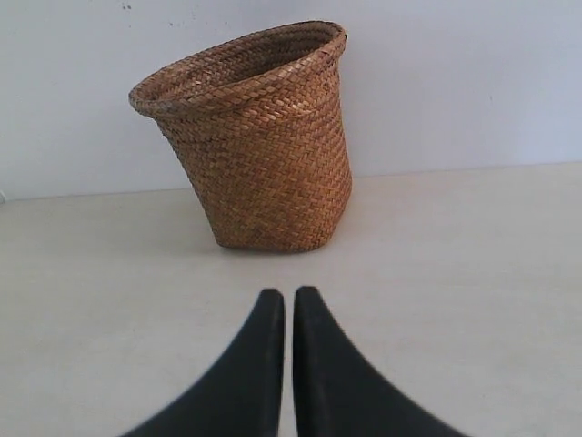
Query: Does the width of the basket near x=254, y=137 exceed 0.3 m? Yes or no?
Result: No.
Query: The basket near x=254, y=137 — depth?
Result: ~46.6 cm.
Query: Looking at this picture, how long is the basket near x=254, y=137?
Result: ~30.8 cm.
